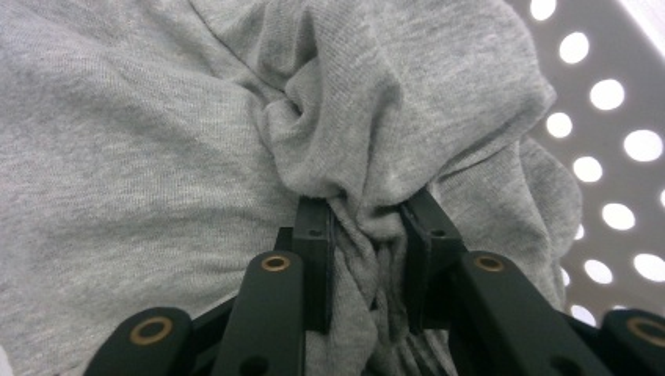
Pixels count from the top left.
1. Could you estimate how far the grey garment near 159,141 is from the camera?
~11.6 centimetres
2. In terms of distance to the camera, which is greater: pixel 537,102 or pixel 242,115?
pixel 242,115
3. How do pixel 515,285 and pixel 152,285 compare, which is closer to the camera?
pixel 515,285
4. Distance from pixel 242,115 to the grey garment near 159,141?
~3.0 centimetres
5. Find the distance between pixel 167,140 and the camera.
~11.6 centimetres
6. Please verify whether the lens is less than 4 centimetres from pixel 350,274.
no
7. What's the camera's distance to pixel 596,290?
~10.6 centimetres
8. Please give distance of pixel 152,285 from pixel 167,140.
~4.8 centimetres
